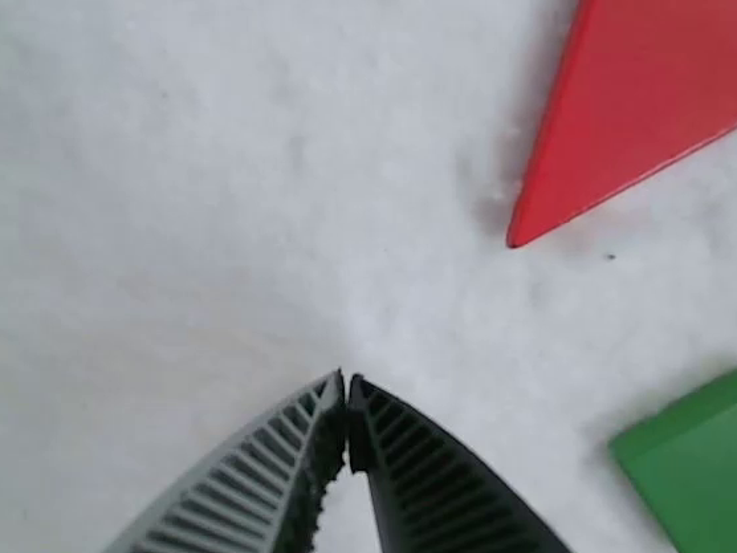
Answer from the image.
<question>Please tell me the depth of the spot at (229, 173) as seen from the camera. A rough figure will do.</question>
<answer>13 cm</answer>
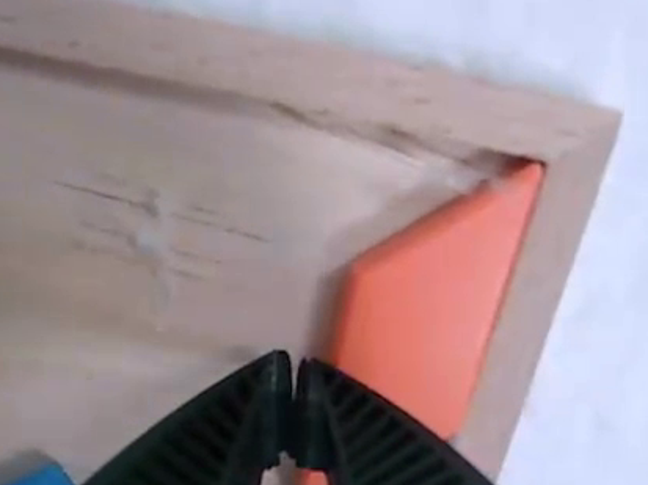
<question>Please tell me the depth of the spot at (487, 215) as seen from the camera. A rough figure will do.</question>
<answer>11 cm</answer>
